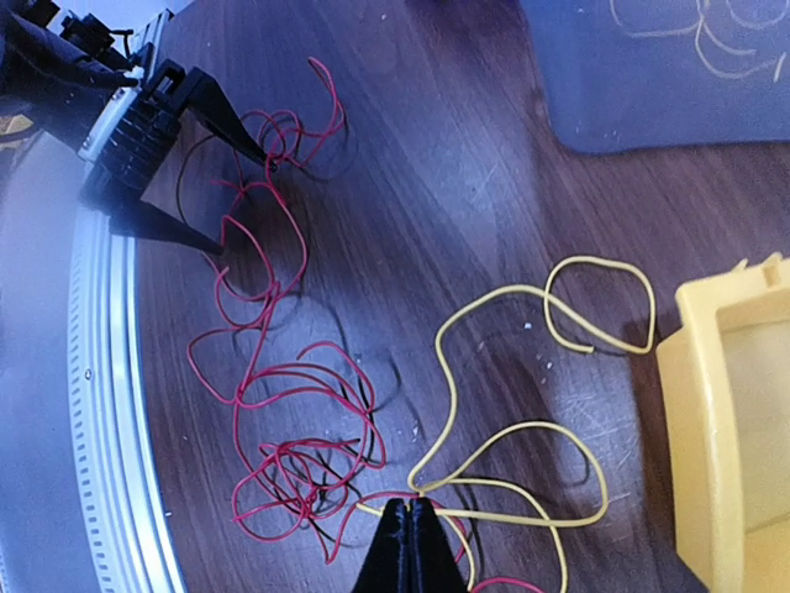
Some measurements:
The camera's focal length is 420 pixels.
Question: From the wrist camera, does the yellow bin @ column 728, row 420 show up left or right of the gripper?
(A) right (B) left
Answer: A

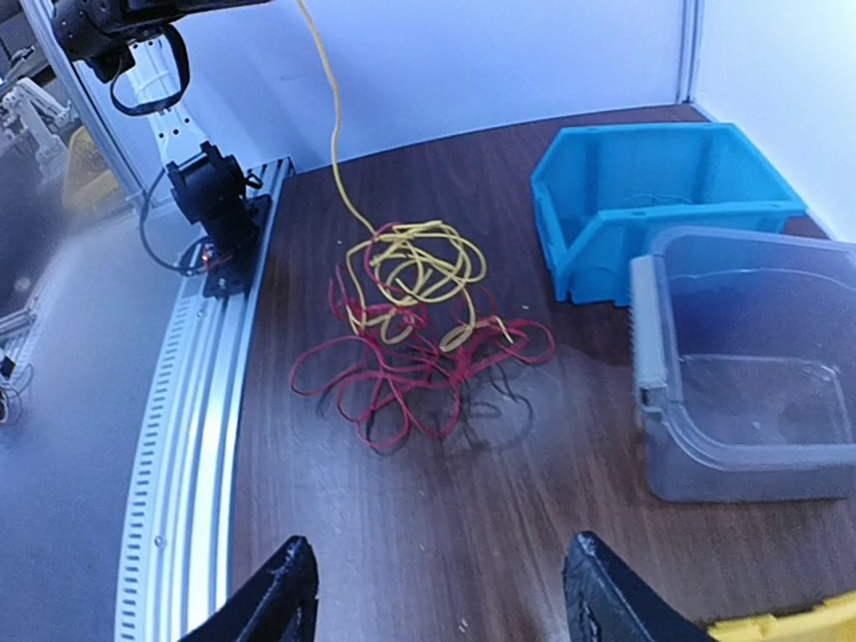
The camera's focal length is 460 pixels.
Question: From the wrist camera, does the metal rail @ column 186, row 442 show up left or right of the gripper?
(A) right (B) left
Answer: B

